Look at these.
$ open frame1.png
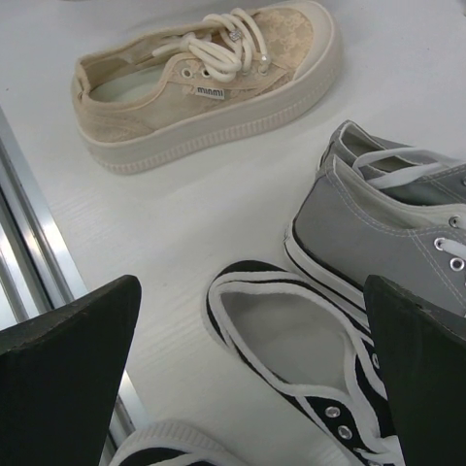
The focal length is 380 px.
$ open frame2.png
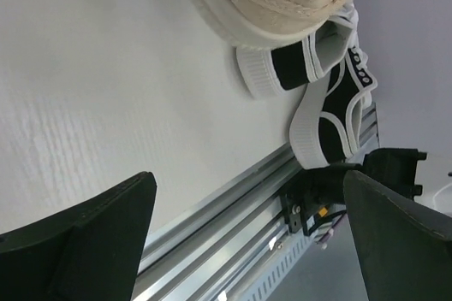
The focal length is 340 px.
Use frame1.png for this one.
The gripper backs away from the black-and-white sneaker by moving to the left.
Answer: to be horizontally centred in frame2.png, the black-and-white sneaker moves left.
